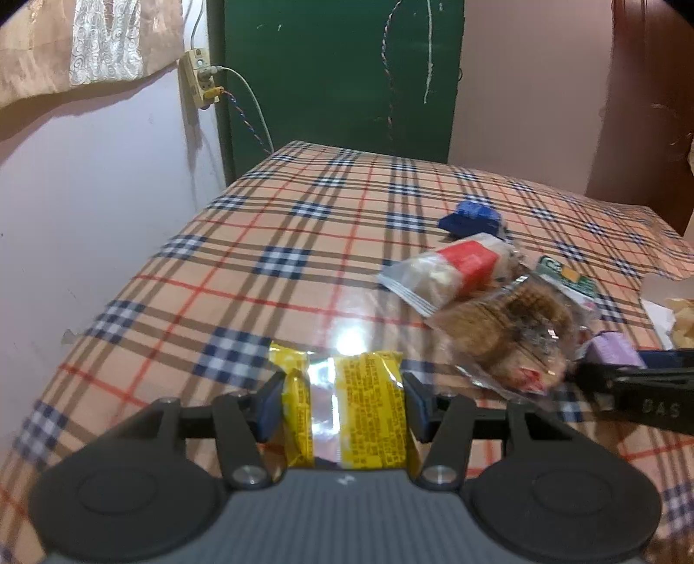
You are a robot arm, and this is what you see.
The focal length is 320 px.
### Which is more close to camera, the yellow packet located at (347, 412) or pixel (284, 104)? Answer in JSON.
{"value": "yellow packet located at (347, 412)"}

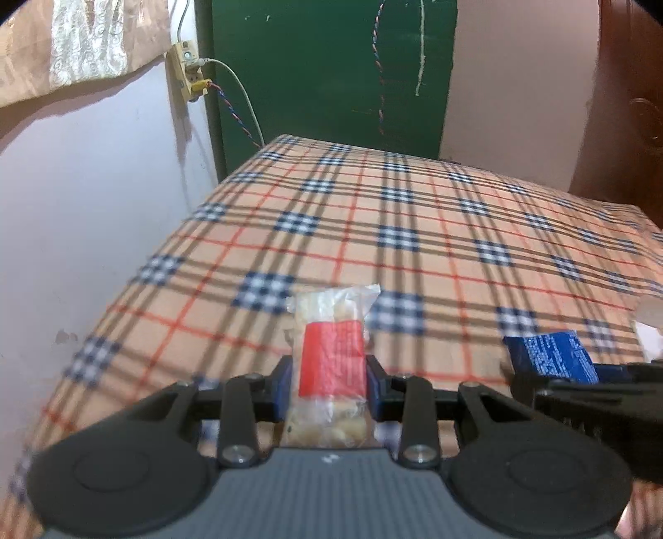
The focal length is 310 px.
### Which is more close to camera, the red label located at (331, 360) or the plaid bed cover located at (373, 231)? Answer in JSON.
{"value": "red label"}

